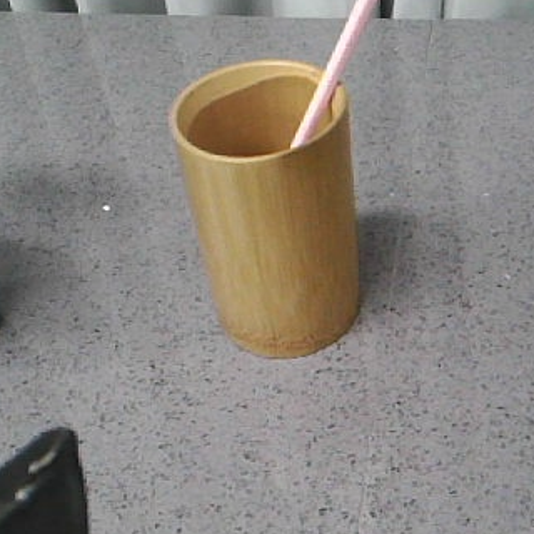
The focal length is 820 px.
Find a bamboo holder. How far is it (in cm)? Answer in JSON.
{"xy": [271, 204], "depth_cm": 34.7}
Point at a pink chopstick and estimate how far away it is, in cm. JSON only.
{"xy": [362, 7], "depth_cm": 35.0}
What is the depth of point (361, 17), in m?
0.353
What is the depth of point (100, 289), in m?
0.473
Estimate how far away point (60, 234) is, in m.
0.512
